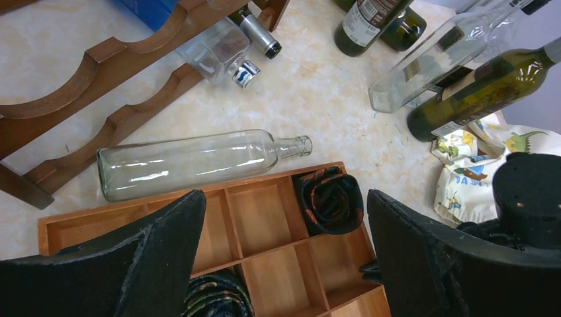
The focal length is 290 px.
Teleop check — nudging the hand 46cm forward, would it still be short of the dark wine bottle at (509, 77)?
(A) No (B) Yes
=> (A)
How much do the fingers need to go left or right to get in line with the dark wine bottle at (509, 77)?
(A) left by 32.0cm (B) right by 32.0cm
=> (B)
